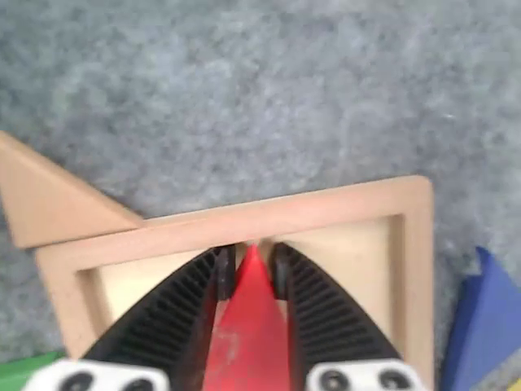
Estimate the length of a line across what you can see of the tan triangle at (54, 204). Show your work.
Physical size: about 2.5 cm
Opposite edges: (28, 247), (73, 175)
Size in the image = sqrt((73 - 28)^2 + (247 - 175)^2) = 85 px
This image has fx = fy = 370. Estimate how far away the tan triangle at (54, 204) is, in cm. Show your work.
Depth = focal length * physical size / size in the image = 370 * 2.5 / 85 = 10.9 cm
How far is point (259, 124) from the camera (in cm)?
11.8
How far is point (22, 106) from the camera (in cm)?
10.5
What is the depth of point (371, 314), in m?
0.138
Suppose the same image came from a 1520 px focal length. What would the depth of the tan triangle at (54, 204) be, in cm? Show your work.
Depth = focal length * physical size / size in the image = 1520 * 2.5 / 85 = 44.7 cm
